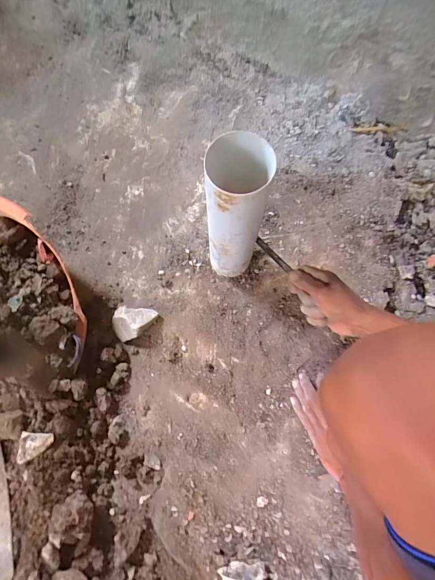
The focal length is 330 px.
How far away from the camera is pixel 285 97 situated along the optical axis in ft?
2.705

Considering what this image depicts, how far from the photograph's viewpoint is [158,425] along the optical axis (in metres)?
0.614

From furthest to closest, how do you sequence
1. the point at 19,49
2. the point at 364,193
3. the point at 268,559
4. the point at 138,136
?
the point at 19,49 → the point at 138,136 → the point at 364,193 → the point at 268,559

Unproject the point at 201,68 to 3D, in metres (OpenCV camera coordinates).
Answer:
(-0.043, -0.593, 0.871)

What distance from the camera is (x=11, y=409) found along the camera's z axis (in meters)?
0.573

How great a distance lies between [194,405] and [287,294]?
28.9 cm

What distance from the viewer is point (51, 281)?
0.618 meters

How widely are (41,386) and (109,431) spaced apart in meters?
0.148

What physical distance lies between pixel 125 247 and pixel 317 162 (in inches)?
19.41

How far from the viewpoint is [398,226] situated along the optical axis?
2.359 ft

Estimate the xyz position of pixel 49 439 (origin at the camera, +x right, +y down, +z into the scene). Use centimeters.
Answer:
(-28.0, 25.0, 54.4)

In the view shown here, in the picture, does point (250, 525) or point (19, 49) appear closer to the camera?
point (250, 525)

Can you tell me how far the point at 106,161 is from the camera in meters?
0.811

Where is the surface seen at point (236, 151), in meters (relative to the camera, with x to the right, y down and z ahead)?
(0.025, -0.181, 0.428)

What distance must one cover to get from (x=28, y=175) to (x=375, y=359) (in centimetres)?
88.0

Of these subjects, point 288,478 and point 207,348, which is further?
point 207,348

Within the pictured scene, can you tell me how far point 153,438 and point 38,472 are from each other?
0.618 feet

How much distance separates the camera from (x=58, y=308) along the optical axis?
1.925ft

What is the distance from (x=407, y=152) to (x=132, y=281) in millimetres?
725

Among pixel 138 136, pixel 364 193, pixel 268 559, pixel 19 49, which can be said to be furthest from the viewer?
pixel 19 49

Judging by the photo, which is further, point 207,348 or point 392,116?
point 392,116

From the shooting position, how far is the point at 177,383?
631 mm

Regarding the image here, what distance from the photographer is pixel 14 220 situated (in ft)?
2.003
